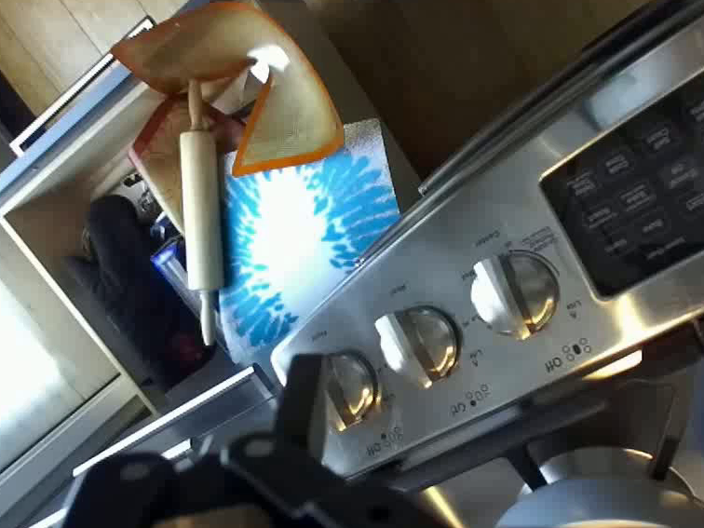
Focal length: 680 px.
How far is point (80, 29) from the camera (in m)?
1.383
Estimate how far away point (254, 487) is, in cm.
10.7
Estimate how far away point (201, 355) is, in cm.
132.7
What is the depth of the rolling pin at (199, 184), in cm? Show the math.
Physical size ~ 46.9 cm
Endpoints: (195, 81), (207, 344)
Size in pixels = sqrt((207 - 195)**2 + (344 - 81)**2) = 263 px
Distance = focal length * physical size / size in pixels = 680 * 46.9 / 263 = 121.3 cm
